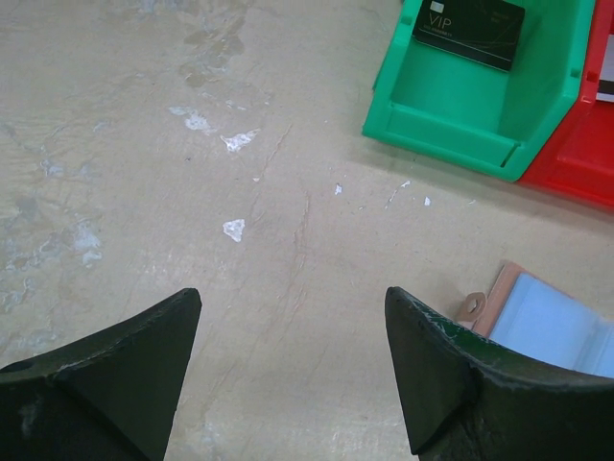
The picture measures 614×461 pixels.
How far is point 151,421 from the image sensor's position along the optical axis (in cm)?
10.1

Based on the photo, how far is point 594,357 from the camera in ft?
0.897

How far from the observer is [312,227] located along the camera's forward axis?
0.285m

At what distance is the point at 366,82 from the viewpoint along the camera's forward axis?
1.008 feet

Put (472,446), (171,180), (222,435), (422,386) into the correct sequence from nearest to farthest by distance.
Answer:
(472,446), (422,386), (222,435), (171,180)

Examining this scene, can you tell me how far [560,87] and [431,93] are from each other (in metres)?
0.098

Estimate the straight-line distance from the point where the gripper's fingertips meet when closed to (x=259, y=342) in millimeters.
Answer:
136

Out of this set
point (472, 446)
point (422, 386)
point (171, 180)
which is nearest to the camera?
point (472, 446)

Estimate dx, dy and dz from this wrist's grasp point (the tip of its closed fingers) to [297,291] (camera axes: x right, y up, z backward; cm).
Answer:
(-0.2, -1.8, -12.8)

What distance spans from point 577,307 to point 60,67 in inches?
17.38

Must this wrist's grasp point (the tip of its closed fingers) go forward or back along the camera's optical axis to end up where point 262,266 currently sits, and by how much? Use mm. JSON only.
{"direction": "forward", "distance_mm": 130}

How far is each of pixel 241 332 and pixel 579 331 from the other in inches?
9.88

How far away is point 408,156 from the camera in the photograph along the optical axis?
0.980 feet

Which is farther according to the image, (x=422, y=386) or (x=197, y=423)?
(x=197, y=423)

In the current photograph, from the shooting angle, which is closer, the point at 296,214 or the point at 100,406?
the point at 100,406

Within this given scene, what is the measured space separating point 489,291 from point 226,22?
303 mm

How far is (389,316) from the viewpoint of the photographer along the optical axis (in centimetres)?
13.9

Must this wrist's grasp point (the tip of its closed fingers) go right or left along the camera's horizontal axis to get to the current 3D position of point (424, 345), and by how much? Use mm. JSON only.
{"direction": "right", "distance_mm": 38}

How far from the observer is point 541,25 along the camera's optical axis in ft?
0.936

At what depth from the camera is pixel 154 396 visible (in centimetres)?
10.3

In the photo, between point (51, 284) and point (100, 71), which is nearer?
point (51, 284)

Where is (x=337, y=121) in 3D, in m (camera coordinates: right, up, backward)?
(0.020, 0.090, -0.300)

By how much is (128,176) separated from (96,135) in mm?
42

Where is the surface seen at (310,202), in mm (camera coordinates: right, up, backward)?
(-1, 24, -288)

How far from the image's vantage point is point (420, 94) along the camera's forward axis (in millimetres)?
307

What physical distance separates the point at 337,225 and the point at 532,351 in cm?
17.1

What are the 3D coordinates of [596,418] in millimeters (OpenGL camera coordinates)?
(35, -23, -45)
